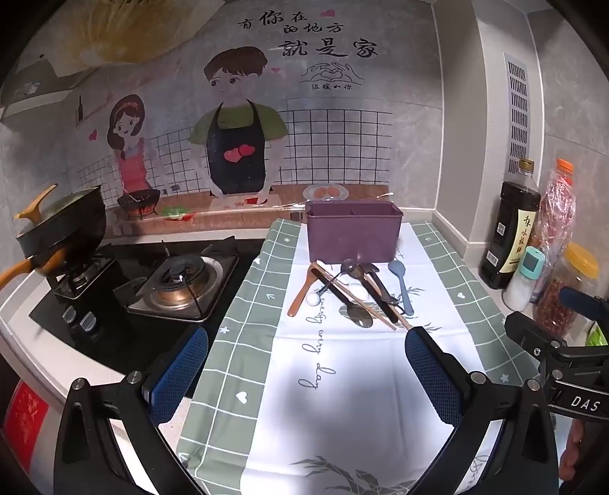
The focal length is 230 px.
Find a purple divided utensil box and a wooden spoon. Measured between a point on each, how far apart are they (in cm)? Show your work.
Purple divided utensil box: pixel (360, 231), depth ≈ 43.5 cm
Wooden spoon: pixel (297, 303), depth ≈ 38.3 cm
Gap across the image ≈ 17.3 cm
Depth gap = 43.5 − 38.3 = 5.2 cm
Total distance = √(gap across the image² + depth gap²) = √(17.3² + 5.2²) = 18.1 cm
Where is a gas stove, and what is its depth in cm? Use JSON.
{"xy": [121, 308], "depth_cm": 36.3}
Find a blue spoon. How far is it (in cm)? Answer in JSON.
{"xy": [396, 267], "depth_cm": 44.7}
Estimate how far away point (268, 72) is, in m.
0.435
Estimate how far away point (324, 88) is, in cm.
45.1
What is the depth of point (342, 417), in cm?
21.4
